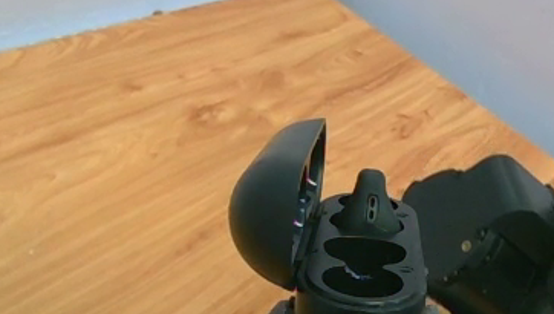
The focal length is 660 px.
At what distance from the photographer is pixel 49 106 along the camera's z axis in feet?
2.00

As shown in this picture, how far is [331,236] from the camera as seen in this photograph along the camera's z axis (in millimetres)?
129

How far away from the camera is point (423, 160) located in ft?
2.39

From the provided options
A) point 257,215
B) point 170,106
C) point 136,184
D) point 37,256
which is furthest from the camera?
point 170,106

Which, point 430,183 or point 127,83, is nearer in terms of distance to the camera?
point 430,183

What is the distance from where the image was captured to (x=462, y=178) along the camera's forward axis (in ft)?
0.92

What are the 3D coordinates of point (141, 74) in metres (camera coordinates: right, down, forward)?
(-0.130, -0.079, 0.686)

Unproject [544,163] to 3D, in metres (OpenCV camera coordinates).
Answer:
(0.339, 0.006, 0.810)

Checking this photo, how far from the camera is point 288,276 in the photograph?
11.5cm

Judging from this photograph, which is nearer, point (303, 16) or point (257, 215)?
point (257, 215)

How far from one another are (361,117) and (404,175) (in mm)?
96

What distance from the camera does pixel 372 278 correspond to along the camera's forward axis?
120 millimetres

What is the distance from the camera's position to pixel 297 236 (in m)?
0.12

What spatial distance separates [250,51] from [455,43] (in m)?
0.31

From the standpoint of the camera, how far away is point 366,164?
0.69 metres

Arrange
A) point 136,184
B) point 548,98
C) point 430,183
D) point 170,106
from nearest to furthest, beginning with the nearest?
point 430,183, point 136,184, point 170,106, point 548,98

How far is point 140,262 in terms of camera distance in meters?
0.51

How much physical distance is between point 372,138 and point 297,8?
25.6cm

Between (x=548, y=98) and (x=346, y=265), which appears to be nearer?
(x=346, y=265)

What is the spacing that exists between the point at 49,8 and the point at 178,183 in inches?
8.90

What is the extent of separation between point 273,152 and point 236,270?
414mm

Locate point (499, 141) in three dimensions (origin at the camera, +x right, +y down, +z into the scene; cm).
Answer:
(28.0, -2.0, 81.2)

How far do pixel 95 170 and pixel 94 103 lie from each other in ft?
0.29
